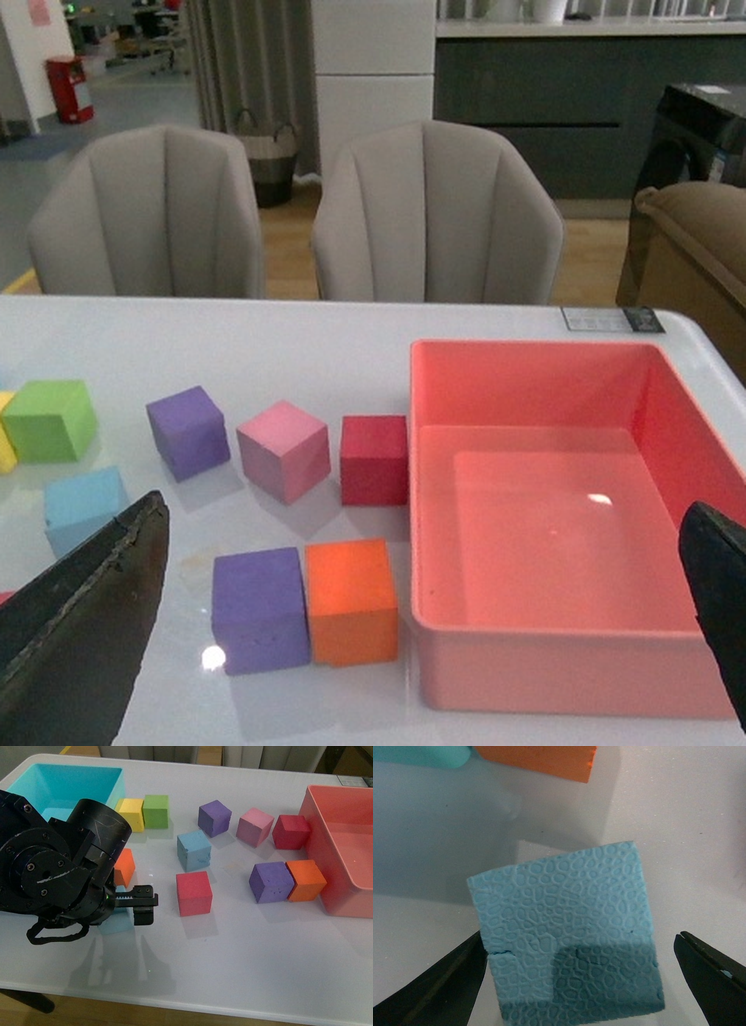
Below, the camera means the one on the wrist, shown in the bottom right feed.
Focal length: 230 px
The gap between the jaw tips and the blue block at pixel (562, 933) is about 27 mm.
